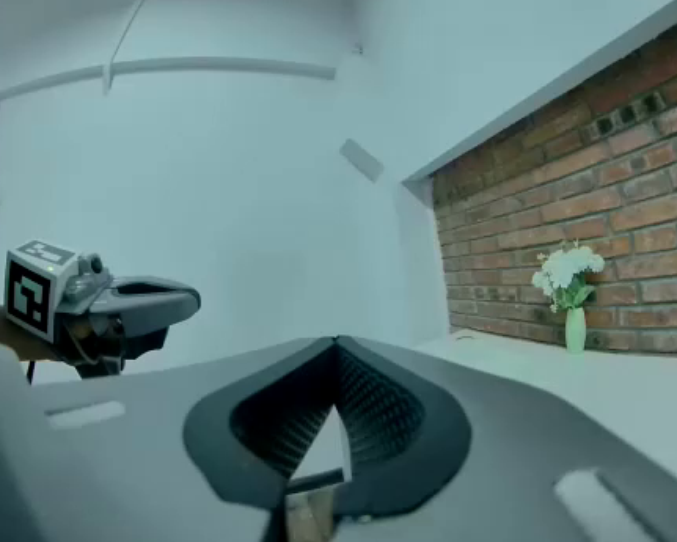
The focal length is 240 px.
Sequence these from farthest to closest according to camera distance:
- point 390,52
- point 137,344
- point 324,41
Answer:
point 324,41, point 390,52, point 137,344

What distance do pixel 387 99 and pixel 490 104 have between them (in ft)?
1.93

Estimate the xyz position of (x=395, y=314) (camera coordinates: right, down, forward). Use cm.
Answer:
(24.0, 19.1, 101.2)

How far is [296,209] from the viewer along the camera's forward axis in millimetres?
955

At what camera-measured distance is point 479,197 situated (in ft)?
2.48

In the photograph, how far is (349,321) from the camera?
3.309ft

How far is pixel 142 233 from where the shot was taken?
0.76m

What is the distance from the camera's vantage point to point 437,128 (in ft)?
2.26

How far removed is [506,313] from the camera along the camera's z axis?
0.72 metres

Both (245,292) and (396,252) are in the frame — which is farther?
(396,252)

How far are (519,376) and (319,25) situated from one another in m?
1.84

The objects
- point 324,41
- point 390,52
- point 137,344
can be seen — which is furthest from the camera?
point 324,41

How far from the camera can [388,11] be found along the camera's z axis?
71.0 centimetres

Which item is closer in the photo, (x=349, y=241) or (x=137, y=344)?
(x=137, y=344)

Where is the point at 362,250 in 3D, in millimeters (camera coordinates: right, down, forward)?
(104, -88, 1033)

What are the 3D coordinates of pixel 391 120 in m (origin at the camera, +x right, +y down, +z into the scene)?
(0.248, -0.674, 0.915)

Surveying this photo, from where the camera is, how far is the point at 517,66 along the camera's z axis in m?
0.36

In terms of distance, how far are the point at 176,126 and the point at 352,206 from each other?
2.889ft

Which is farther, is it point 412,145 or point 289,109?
point 289,109

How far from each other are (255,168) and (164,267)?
54.2 cm

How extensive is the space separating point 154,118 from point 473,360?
1.53 meters

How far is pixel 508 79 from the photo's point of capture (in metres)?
0.40

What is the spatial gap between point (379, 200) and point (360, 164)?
0.20 metres
